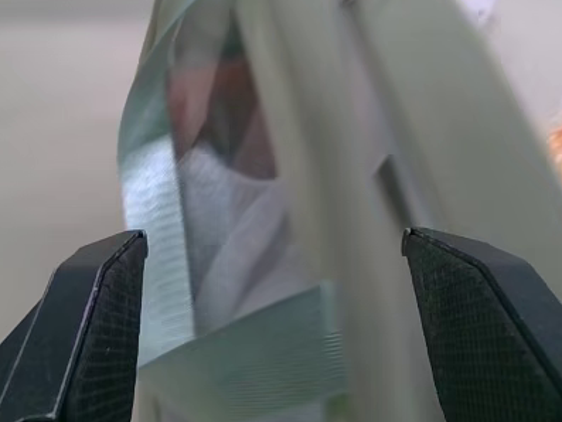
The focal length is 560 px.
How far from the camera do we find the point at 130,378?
8.0 centimetres

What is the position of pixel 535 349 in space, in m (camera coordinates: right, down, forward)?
(0.029, 0.016, 0.067)

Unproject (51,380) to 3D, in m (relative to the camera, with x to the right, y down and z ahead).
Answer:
(-0.025, 0.019, 0.058)

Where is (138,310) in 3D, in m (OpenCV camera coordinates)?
(-0.023, 0.016, 0.088)

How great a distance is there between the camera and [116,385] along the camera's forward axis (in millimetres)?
73

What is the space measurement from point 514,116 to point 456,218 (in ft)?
0.090

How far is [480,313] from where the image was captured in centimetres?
7.8

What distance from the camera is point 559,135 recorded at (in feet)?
1.397

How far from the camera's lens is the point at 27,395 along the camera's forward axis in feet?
0.187

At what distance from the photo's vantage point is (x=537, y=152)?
12.4cm

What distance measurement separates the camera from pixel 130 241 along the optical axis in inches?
3.56

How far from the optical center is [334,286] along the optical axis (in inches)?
3.84

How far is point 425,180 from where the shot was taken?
12.2cm
